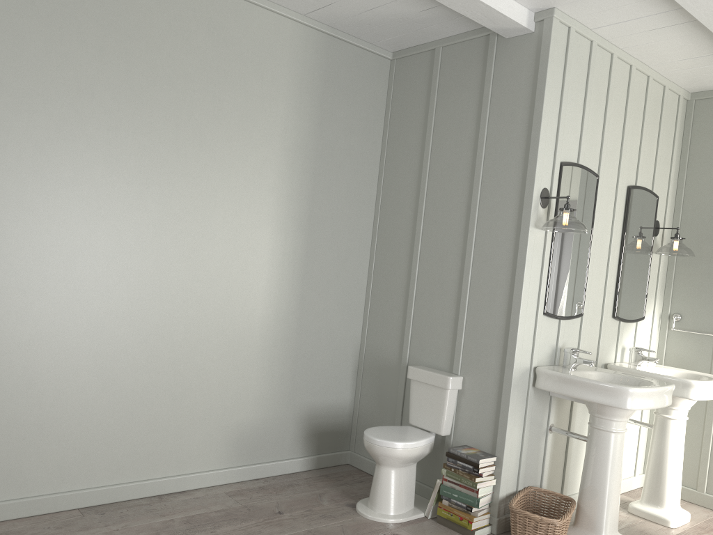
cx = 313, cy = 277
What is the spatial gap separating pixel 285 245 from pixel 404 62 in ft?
4.82

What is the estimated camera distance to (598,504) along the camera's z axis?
320 centimetres

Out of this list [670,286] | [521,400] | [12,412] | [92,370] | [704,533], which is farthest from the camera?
[670,286]

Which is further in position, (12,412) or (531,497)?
(531,497)

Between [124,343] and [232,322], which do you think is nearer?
[124,343]

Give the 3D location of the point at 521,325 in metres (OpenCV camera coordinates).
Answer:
(1.10, 0.26, 3.25)

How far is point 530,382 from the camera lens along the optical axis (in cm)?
334

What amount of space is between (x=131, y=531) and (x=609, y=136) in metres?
3.41

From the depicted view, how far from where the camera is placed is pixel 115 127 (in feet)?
9.89

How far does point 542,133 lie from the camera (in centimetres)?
322

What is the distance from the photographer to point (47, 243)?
9.39 feet

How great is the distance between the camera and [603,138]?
3.61 metres

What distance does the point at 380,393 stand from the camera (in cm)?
400

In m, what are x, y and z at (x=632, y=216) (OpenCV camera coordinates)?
(2.02, -0.39, 3.90)

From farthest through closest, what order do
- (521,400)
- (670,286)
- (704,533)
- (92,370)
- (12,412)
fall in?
(670,286)
(704,533)
(521,400)
(92,370)
(12,412)

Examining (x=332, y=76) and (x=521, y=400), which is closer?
(x=521, y=400)

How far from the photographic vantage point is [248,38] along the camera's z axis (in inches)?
135

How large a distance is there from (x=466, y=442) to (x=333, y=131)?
6.64ft

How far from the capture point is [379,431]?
3.44 m

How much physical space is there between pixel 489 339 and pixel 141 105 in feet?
7.24

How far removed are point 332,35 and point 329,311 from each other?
5.63 feet

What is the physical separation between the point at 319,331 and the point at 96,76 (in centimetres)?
196

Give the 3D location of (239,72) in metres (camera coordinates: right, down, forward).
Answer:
(-0.41, -1.13, 3.41)
